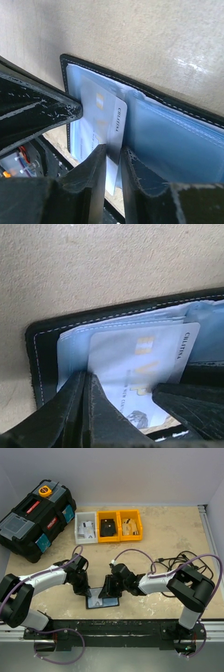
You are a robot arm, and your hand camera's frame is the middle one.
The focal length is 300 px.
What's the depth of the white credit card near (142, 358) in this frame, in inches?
approximately 5.9 in
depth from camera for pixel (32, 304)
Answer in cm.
approximately 11.0 cm
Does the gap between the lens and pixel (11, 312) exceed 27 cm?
no
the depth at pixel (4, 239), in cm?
approximately 8.8 cm
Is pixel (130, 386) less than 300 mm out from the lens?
yes
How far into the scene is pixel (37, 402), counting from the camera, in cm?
approximately 14.8 cm
